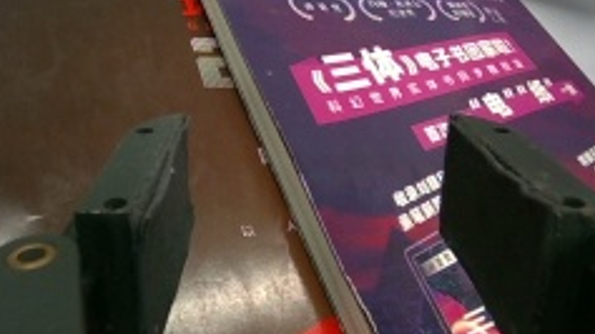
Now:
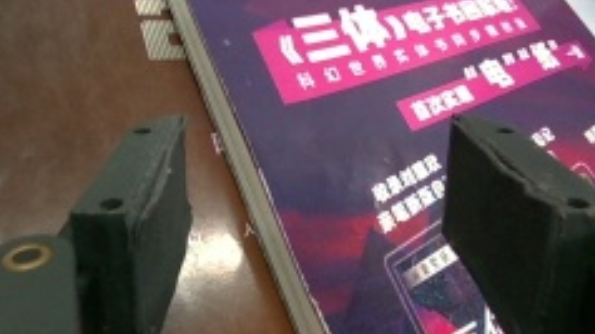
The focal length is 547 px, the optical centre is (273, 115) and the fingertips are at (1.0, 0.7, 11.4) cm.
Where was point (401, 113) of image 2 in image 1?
[416, 135]
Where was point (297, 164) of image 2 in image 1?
[330, 172]
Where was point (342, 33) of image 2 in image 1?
[364, 69]
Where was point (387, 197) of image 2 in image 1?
[406, 202]
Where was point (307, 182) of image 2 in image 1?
[339, 187]
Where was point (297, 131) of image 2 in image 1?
[329, 147]
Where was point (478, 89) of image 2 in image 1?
[481, 117]
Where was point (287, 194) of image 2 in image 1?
[324, 195]
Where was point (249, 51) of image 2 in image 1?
[287, 81]
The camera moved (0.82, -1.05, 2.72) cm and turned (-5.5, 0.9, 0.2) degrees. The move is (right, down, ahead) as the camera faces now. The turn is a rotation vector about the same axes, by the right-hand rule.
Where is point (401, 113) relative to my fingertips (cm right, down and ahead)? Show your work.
In image 1: (416, 135)
Lens distortion: small
Corrected for the turn = (416, 135) rotated by (5.5, -0.9, -0.2) degrees = (407, 82)
Shift in y = 82 - 113 = -31 px
Pixels from centre = 82 - 115 = -33 px
Depth = (focal length * move down - pixels from centre * move ahead) / shift = (547 * (-1.05) - (-33) * 2.72) / (-31) = (-574.35 - (-89.76)) / (-31) = -484.59 / (-31) = 15.6 cm
Right of the camera = (x - centre x) * depth / focal length = (401 - 273) * 15.6 / 547 = 3.7 cm
Down from the camera = (y - centre y) * depth / focal length = (113 - 115) * 15.6 / 547 = -0.1 cm
Offset = (right, down, depth) - fingertips = (3.7, -0.1, 15.6) - (1.0, 0.7, 11.4) = (2.7, -0.8, 4.2) cm
Between the fingers? no
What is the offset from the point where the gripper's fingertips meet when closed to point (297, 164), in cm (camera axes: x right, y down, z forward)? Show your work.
In image 1: (330, 172)
Lens distortion: small
Corrected for the turn = (330, 172) rotated by (5.5, -0.9, -0.2) degrees = (321, 119)
Shift in y = 119 - 164 = -45 px
Pixels from centre = 119 - 115 = 4 px
Depth = (focal length * move down - pixels from centre * move ahead) / shift = (547 * (-1.05) - 4 * 2.72) / (-45) = (-574.35 - 10.88) / (-45) = -585.23 / (-45) = 13.0 cm
Right of the camera = (x - centre x) * depth / focal length = (297 - 273) * 13.0 / 547 = 0.6 cm
Down from the camera = (y - centre y) * depth / focal length = (164 - 115) * 13.0 / 547 = 1.2 cm
Offset = (right, down, depth) - fingertips = (0.6, 1.2, 13.0) - (1.0, 0.7, 11.4) = (-0.4, 0.5, 1.6) cm
Between the fingers? maybe
